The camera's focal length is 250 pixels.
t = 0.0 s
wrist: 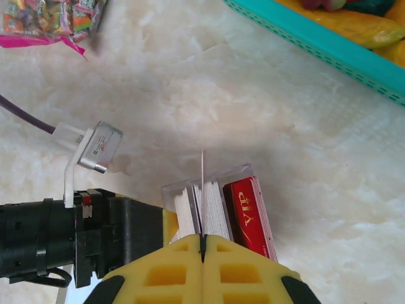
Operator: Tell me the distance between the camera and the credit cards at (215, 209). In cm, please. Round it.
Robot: ~21 centimetres
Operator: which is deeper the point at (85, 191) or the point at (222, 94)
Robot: the point at (222, 94)
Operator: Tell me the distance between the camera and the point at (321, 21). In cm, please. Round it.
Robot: ~21 centimetres
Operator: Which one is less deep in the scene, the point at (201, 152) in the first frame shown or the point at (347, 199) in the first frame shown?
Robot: the point at (347, 199) in the first frame shown
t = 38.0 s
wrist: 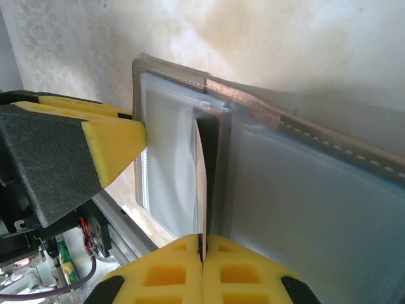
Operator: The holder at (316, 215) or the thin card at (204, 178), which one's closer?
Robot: the holder
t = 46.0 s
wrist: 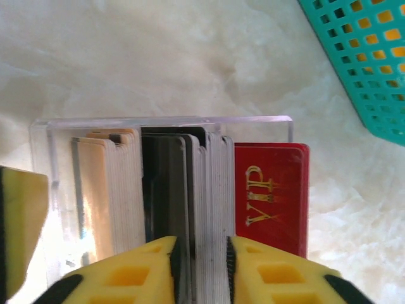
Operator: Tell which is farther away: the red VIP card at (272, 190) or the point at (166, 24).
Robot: the point at (166, 24)
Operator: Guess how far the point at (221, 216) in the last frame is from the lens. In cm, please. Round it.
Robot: ~10 centimetres
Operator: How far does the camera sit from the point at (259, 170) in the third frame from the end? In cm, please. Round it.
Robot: ~27 centimetres
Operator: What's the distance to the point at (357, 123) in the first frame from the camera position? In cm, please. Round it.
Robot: ~24 centimetres
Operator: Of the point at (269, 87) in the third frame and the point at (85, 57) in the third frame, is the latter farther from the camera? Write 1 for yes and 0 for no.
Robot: 0
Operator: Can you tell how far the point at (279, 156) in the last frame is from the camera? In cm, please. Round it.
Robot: ~11 centimetres
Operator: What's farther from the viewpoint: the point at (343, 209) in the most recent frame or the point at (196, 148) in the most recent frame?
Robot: the point at (343, 209) in the most recent frame
